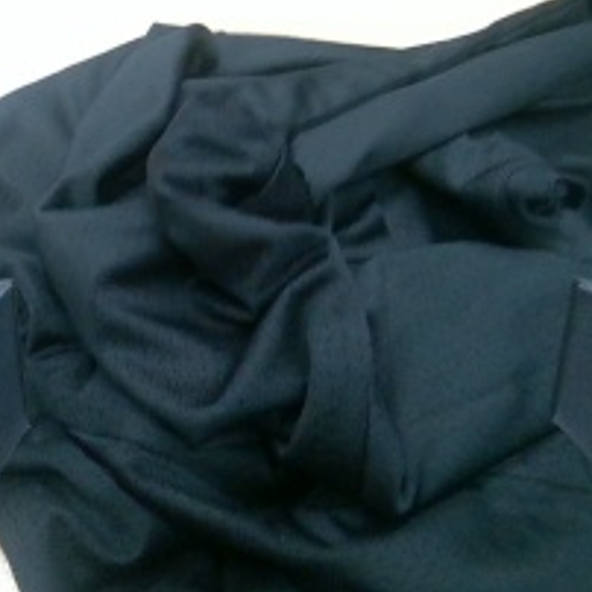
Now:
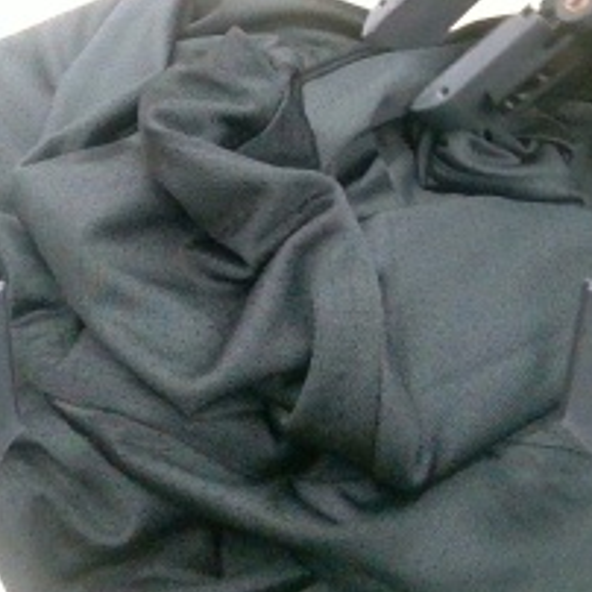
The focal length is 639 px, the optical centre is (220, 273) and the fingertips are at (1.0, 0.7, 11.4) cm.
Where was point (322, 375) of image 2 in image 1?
[316, 410]
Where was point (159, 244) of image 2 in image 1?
[167, 287]
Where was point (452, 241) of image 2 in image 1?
[440, 285]
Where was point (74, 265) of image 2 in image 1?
[88, 302]
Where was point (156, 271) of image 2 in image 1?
[164, 311]
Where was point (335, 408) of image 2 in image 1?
[327, 441]
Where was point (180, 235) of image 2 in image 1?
[187, 280]
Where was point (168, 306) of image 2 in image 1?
[175, 343]
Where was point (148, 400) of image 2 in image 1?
[155, 430]
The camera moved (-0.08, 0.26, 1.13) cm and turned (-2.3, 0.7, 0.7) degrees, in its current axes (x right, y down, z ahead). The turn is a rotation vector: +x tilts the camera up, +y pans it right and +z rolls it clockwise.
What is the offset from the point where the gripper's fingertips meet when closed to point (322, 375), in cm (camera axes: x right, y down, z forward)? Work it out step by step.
In image 1: (316, 410)
Lens distortion: small
Corrected for the turn = (316, 410) rotated by (2.3, -0.7, -0.7) degrees = (309, 382)
Shift in x = 309 - 322 = -13 px
Pixels from centre = 309 - 220 = 89 px
Depth = (focal length * move right - pixels from centre * move ahead) / shift = (639 * (-0.08) - 89 * 1.13) / (-13) = (-51.12 - 100.57) / (-13) = -151.69 / (-13) = 11.7 cm
Right of the camera = (x - centre x) * depth / focal length = (322 - 220) * 11.7 / 639 = 1.9 cm
Down from the camera = (y - centre y) * depth / focal length = (375 - 273) * 11.7 / 639 = 1.9 cm
From the fingertips = (right, down, depth) - fingertips = (1.9, 1.9, 11.7) - (1.0, 0.7, 11.4) = (0.9, 1.2, 0.3) cm
If I closed now, would that point be between the fingertips? maybe
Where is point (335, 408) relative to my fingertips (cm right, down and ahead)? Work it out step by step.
In image 1: (327, 441)
Lens distortion: small
Corrected for the turn = (327, 441) rotated by (2.3, -0.7, -0.7) degrees = (320, 412)
Shift in x = 320 - 335 = -15 px
Pixels from centre = 320 - 220 = 100 px
Depth = (focal length * move right - pixels from centre * move ahead) / shift = (639 * (-0.08) - 100 * 1.13) / (-15) = (-51.12 - 113) / (-15) = -164.12 / (-15) = 10.9 cm
Right of the camera = (x - centre x) * depth / focal length = (335 - 220) * 10.9 / 639 = 2.0 cm
Down from the camera = (y - centre y) * depth / focal length = (408 - 273) * 10.9 / 639 = 2.3 cm
From the fingertips = (right, down, depth) - fingertips = (2.0, 2.3, 10.9) - (1.0, 0.7, 11.4) = (1.0, 1.6, -0.5) cm
If I closed now, would that point be between the fingertips? maybe
